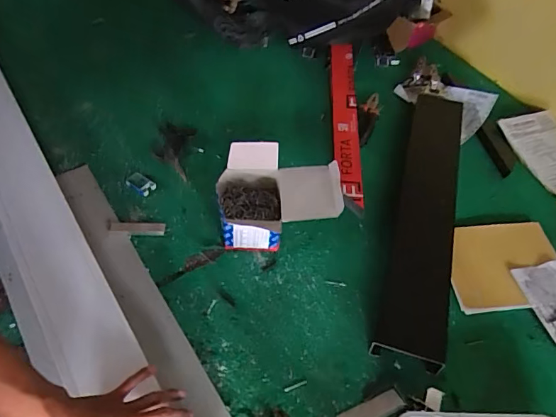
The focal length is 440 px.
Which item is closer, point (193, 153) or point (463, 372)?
point (463, 372)

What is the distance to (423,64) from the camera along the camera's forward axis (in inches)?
43.57

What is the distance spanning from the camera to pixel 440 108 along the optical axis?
101.0 centimetres

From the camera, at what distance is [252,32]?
107.4 cm

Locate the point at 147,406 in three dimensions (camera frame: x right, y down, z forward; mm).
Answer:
(-160, 241, 543)

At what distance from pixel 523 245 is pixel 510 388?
26.0 cm

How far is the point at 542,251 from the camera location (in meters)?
0.797

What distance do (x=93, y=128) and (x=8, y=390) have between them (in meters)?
0.604

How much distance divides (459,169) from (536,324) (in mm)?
320

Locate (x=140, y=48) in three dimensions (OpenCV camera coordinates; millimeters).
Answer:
(-424, -496, 1334)

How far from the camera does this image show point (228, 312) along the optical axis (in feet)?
2.289

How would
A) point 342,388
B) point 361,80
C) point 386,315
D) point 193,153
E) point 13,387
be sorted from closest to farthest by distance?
1. point 13,387
2. point 342,388
3. point 386,315
4. point 193,153
5. point 361,80

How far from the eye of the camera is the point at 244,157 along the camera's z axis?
756mm

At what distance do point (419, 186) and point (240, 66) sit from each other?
59.0 cm

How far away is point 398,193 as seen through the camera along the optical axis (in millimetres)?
847

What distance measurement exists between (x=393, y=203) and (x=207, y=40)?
0.680 meters

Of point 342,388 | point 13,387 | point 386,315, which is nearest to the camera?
point 13,387

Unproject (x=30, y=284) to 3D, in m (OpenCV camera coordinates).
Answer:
(-0.388, 0.119, 0.687)

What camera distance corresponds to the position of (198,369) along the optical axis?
645mm

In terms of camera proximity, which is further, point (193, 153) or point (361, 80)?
point (361, 80)

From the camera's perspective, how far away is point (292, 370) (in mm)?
657

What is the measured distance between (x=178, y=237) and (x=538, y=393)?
0.619 metres

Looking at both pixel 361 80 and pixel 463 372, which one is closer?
pixel 463 372
